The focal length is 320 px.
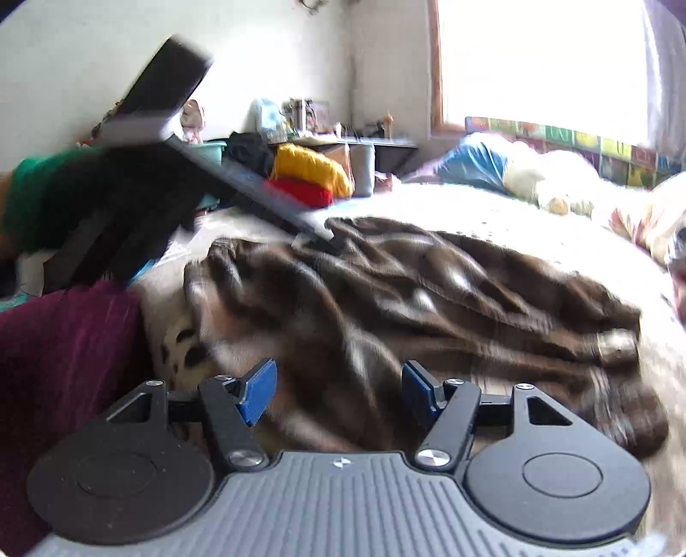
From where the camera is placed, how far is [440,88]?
1674mm

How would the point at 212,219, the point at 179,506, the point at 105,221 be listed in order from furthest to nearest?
the point at 212,219 → the point at 105,221 → the point at 179,506

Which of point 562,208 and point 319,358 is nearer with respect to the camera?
point 319,358

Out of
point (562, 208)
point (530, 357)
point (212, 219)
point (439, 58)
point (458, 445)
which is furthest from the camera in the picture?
point (439, 58)

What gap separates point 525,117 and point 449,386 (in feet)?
6.29

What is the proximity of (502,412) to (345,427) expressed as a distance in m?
0.10

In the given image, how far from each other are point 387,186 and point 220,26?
1.53 meters

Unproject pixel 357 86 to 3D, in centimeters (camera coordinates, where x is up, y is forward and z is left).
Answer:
(156.2, 210.0, -14.9)

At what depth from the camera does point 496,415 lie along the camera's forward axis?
0.271ft

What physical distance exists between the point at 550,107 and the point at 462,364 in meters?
1.92

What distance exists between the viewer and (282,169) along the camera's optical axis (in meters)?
0.70

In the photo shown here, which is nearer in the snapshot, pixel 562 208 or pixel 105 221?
pixel 105 221

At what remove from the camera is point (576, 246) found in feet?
1.68

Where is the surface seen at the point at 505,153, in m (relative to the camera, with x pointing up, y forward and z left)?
(0.623, 1.222, -0.764)

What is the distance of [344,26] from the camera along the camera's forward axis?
1.87 metres

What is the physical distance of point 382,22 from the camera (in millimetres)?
1735

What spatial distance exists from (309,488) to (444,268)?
0.29 metres

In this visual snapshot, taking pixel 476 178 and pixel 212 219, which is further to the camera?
pixel 476 178

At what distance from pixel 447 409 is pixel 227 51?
6.839ft

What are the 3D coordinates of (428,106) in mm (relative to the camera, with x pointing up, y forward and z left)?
(1200, 1780, -587)

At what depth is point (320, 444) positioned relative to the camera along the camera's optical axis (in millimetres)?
155

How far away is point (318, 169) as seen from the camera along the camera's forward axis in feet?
2.26

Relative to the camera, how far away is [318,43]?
1793 millimetres
